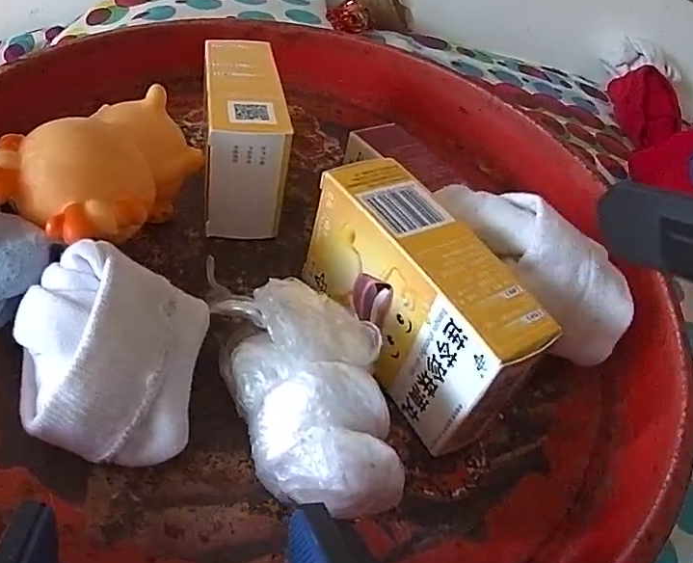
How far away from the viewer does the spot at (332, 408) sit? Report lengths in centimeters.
Approx. 14.6 cm.

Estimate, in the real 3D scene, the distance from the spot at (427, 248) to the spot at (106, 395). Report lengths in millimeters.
Approx. 100 mm.

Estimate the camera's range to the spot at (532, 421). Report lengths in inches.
Approx. 8.1 in.

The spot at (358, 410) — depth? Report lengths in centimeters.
Approx. 15.0 cm.

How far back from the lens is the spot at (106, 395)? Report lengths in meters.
Approx. 0.137 m.

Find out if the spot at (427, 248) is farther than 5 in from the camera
Yes.

